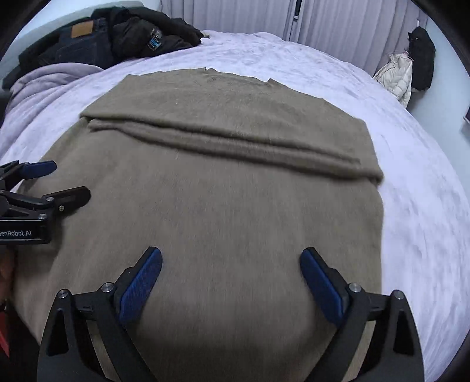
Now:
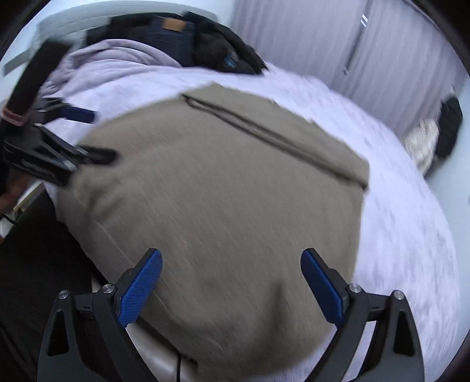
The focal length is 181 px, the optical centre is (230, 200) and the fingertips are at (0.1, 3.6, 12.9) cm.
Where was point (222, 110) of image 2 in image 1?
[127, 121]
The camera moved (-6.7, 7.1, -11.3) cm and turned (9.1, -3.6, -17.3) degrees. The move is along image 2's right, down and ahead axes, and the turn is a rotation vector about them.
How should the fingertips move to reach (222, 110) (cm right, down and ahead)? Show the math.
Match in image 1: (127, 121)
Lens distortion: too large to triangulate
Depth by eye ≈ 30.4 cm
Right of the camera ≈ -1.5 cm
Down from the camera ≈ -16.6 cm
From the fingertips = (right, down, depth) - fingertips = (-1.5, -16.6, 30.4) - (0.1, 3.6, 12.9) = (-1.6, -20.2, 17.5) cm
Between the fingers? no
